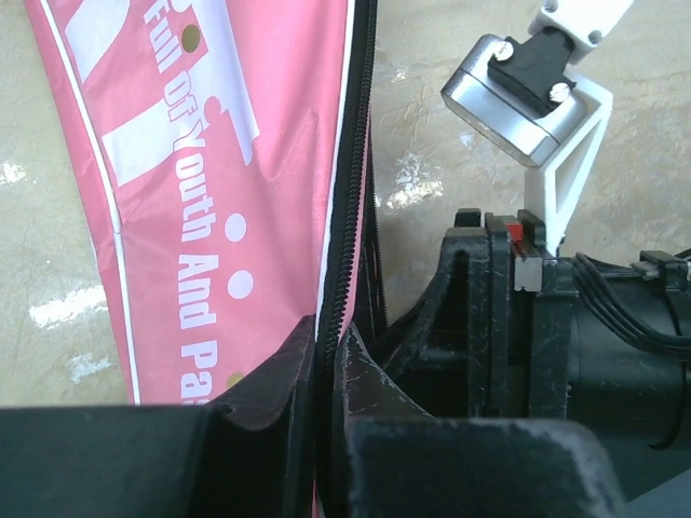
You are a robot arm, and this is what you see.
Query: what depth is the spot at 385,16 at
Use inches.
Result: It's roughly 11 inches from the lens.
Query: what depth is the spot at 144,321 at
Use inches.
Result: It's roughly 8 inches from the lens.
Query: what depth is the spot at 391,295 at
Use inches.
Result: It's roughly 10 inches from the lens.
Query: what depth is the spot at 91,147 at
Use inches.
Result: It's roughly 9 inches from the lens.
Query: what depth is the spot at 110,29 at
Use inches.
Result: It's roughly 8 inches from the lens.
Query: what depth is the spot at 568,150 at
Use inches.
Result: It's roughly 5 inches from the lens.
